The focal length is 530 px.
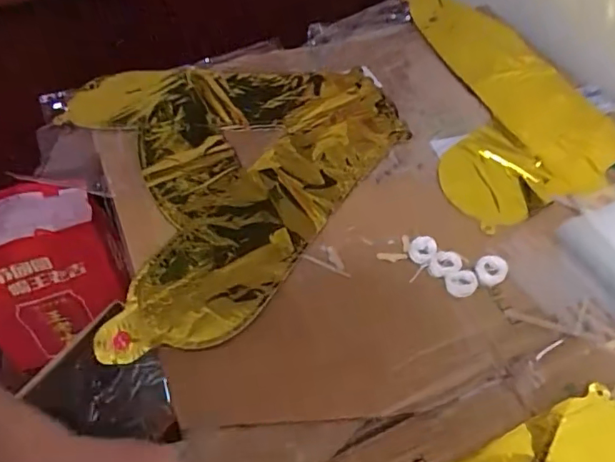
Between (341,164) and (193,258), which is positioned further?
(341,164)

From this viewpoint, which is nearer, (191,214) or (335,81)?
(191,214)

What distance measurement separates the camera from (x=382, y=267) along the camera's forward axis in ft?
1.587

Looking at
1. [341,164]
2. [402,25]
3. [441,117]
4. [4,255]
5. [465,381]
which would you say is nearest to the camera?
[465,381]

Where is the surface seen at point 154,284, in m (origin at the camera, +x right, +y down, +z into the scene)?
(-0.134, 0.047, 0.467)

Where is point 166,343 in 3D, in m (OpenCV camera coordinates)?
(-0.115, 0.092, 0.432)

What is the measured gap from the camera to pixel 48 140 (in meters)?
0.625

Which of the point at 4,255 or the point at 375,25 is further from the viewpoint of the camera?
the point at 4,255

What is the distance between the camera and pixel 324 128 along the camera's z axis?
58.4 centimetres

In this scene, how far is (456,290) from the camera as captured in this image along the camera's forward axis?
0.464m

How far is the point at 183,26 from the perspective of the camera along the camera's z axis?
1210 mm

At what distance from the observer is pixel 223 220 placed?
511 millimetres

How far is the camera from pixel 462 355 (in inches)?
16.95

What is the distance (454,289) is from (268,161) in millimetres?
229

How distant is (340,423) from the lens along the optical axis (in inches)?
15.69

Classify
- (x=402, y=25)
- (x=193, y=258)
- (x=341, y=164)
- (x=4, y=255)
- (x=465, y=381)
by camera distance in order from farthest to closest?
(x=4, y=255)
(x=402, y=25)
(x=341, y=164)
(x=193, y=258)
(x=465, y=381)

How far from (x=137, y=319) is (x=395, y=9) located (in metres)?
0.549

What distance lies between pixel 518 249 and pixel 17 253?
2.890 feet

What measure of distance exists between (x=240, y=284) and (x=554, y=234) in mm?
299

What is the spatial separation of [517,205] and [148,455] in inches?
16.05

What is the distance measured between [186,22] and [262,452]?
3.503 ft

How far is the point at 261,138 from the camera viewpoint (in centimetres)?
58.4

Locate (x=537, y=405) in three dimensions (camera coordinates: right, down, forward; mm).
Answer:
(175, 132, 404)
